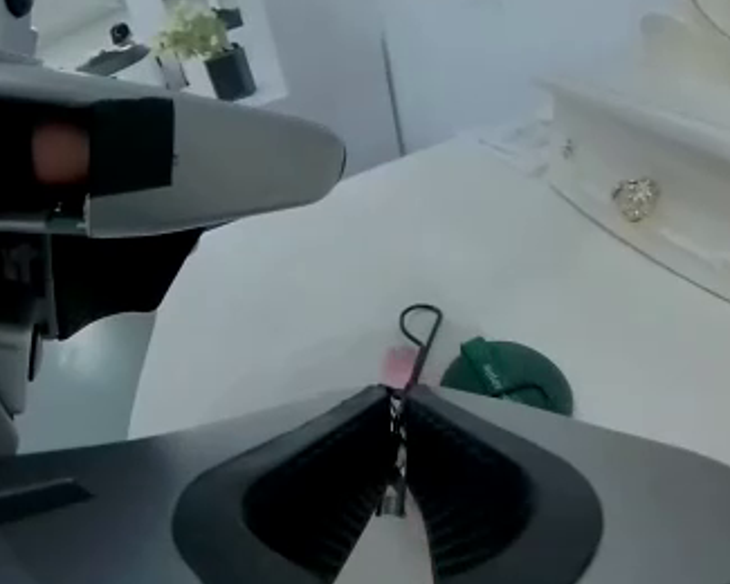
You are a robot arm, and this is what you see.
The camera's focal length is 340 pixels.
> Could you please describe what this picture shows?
A black gripper holds a thin item with a dark looped end above a white table, with a round green object nearby, a grey and black robotic part to the left and a potted plant in the background.
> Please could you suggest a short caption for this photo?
Robot gripper holding a looped item over a white table
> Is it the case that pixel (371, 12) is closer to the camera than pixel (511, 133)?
no
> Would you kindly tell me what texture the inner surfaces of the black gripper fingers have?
Ridged
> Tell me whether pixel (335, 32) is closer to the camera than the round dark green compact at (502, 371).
no
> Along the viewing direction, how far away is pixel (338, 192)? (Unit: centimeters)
29.6
